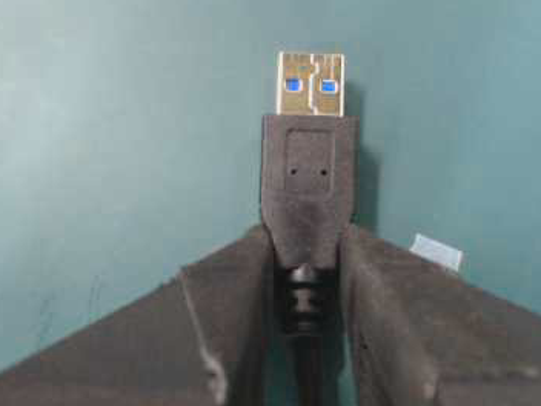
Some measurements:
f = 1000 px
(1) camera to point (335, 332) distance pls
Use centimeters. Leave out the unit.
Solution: 16.4
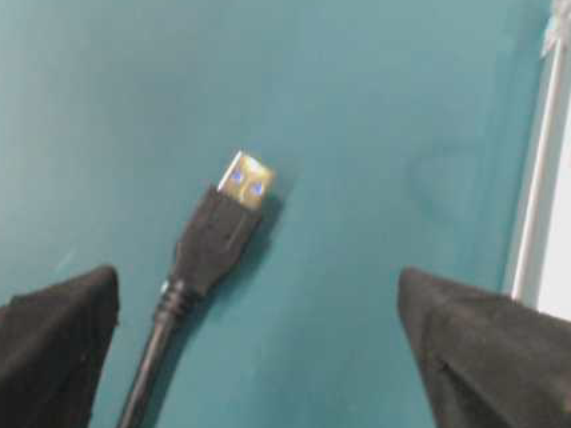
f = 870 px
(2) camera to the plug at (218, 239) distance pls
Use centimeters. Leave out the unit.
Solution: 21.8
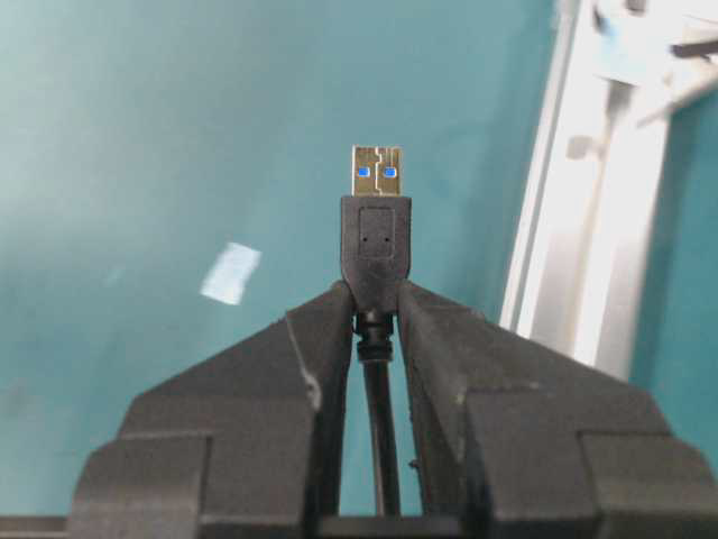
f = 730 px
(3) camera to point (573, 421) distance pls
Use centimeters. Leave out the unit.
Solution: 7.6
